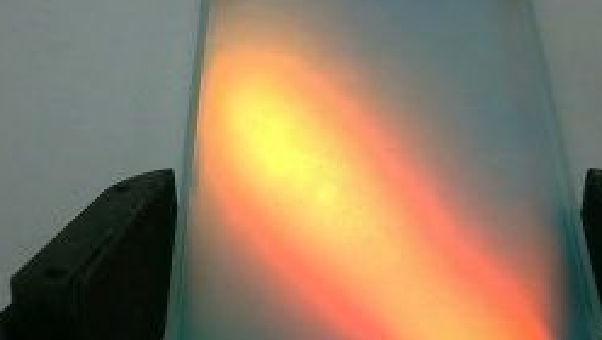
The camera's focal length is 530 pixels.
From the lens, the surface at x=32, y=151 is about 12 cm away.
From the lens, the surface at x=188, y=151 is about 10 cm away.
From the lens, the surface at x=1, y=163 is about 11 cm away.
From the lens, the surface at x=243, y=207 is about 10 cm away.
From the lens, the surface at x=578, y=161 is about 9 cm away.
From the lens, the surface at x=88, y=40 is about 14 cm away.
